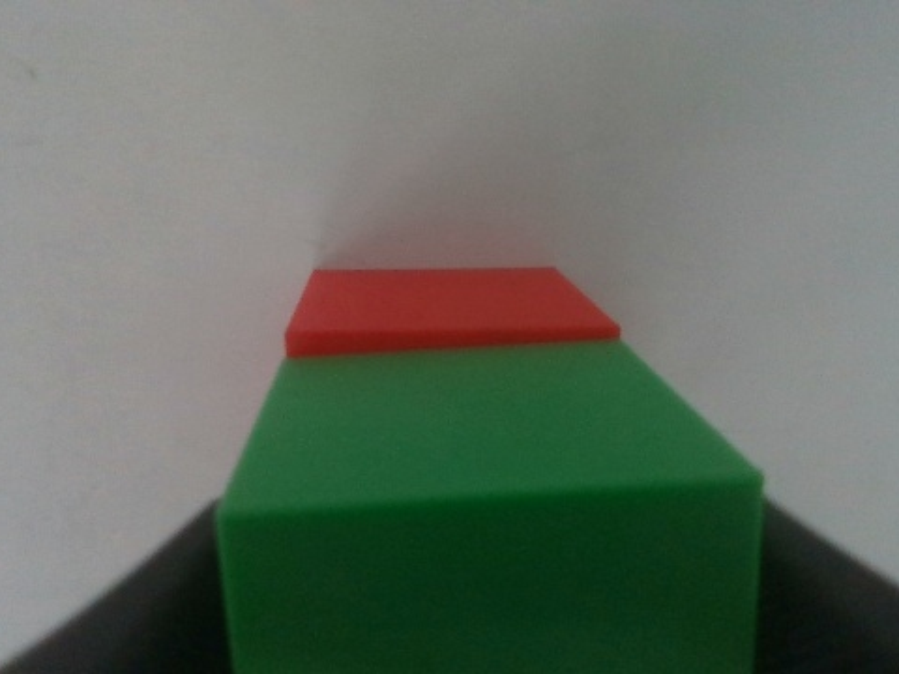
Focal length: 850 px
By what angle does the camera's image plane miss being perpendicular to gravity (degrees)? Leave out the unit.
14
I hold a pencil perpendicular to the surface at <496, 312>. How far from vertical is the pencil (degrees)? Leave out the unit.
84
